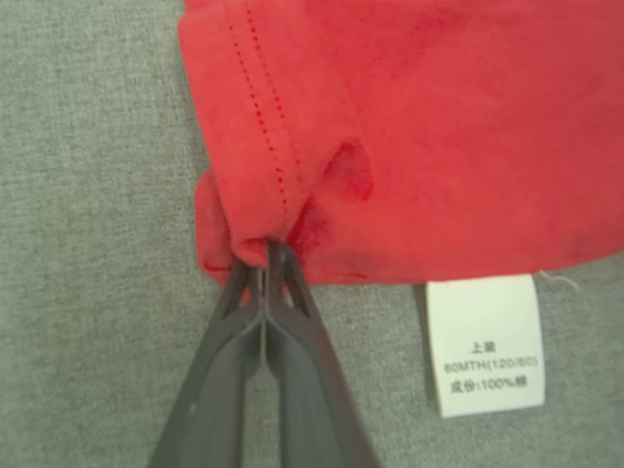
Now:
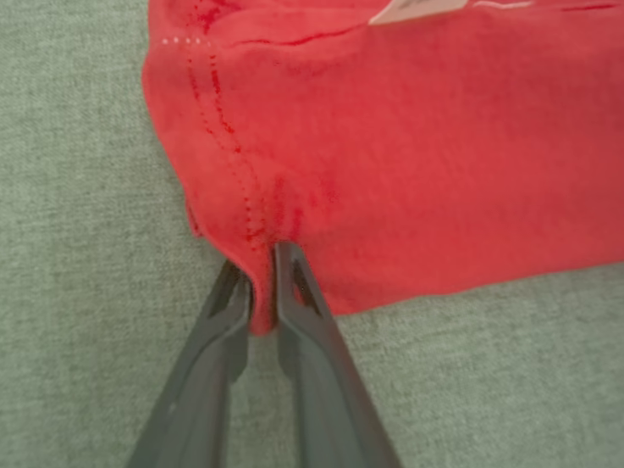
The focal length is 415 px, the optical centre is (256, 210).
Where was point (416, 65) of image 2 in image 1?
out of view
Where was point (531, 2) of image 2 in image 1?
out of view
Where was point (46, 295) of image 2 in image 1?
[49, 87]
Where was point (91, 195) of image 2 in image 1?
[91, 9]
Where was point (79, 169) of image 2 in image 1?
out of view
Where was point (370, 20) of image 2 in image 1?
out of view
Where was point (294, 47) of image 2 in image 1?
out of view
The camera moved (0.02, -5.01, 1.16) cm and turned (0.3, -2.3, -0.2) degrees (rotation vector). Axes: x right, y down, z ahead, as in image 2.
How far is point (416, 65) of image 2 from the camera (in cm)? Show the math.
In image 1: out of view, so can't triangulate
Depth by eye ~ 11.0 cm
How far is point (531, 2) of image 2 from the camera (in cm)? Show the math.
In image 1: out of view, so can't triangulate
Depth by eye ~ 12.4 cm
